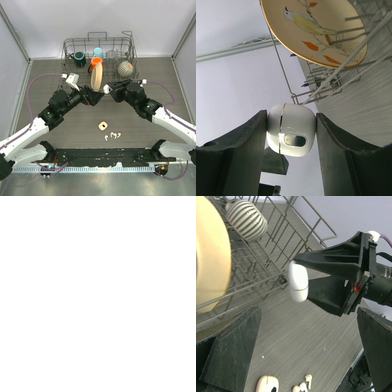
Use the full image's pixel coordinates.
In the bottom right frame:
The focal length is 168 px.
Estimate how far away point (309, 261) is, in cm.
20.2
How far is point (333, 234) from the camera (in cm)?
76.9
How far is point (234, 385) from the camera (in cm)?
9.8
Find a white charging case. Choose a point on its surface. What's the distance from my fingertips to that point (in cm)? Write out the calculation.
Where the fingertips would meet: pixel (308, 311), depth ≈ 14.9 cm
White charging case: pixel (298, 281), depth ≈ 19.2 cm
Ahead = object depth − fingertip depth = 19.2 − 14.9 = 4.3 cm
Right of the fingertips ≈ -1.3 cm
Down from the fingertips ≈ -2.9 cm
Straight-line distance = √(ahead² + right² + down²) = √(4.3² + (-1.3)² + (-2.9)²) = 5.3 cm
